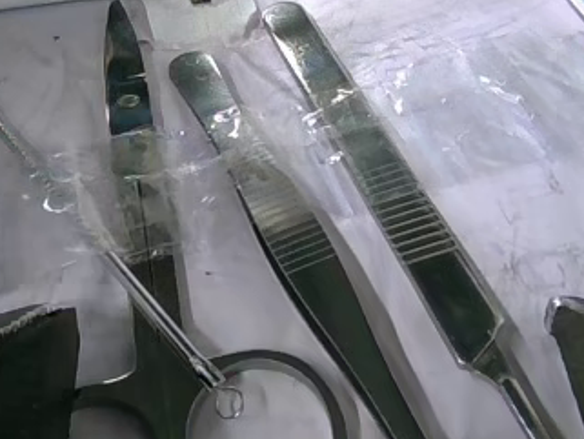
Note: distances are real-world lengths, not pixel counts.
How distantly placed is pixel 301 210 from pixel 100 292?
3.8 cm

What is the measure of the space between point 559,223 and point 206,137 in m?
0.070

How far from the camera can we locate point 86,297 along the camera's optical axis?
4.67 inches

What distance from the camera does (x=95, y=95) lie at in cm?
16.1

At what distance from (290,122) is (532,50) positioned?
5.7 centimetres

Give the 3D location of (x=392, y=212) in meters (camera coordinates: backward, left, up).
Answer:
(-0.129, -0.018, 0.001)

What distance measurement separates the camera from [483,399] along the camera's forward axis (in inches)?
4.07

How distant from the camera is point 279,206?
0.131 meters

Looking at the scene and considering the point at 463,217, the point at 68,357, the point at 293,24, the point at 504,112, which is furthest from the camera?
the point at 293,24

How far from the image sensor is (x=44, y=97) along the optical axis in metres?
0.161

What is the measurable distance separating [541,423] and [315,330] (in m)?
0.035

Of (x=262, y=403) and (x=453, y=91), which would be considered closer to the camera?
(x=262, y=403)

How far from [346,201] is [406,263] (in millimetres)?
19

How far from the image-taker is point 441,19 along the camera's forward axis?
0.573 feet

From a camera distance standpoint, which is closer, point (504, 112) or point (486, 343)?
point (486, 343)

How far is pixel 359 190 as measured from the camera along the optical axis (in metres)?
0.135

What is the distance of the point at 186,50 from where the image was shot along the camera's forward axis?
171 millimetres

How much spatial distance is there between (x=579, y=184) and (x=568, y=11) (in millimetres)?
59

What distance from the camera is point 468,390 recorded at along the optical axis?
10.4cm

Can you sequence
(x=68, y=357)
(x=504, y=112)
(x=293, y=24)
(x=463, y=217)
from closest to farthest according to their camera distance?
(x=68, y=357) < (x=463, y=217) < (x=504, y=112) < (x=293, y=24)

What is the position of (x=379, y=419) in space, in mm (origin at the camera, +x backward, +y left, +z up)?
(-100, -12, -28)

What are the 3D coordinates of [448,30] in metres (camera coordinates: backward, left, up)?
(-0.172, -0.036, 0.044)

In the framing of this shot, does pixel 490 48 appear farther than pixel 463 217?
Yes
